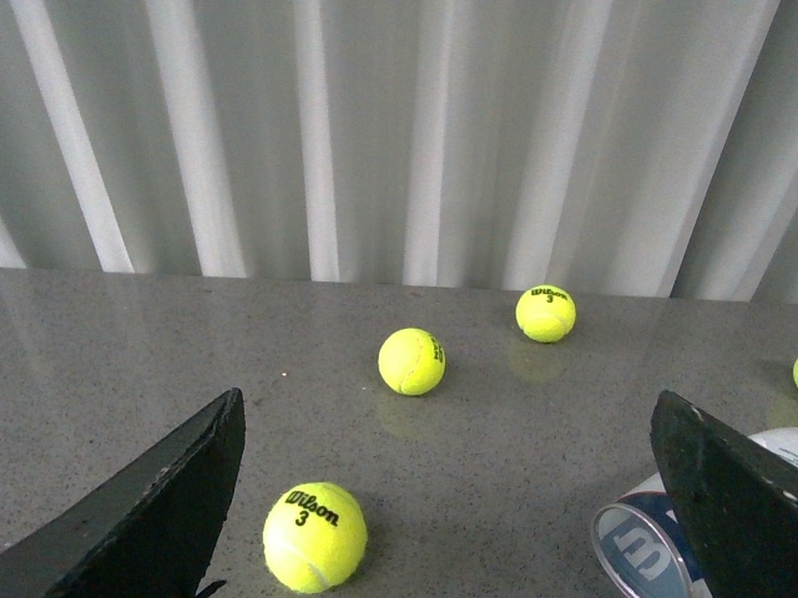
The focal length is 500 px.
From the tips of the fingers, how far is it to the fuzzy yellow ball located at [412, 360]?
About 37.2 centimeters

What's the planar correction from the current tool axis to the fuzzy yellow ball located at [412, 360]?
0.4 centimeters right, then 21.1 centimeters down

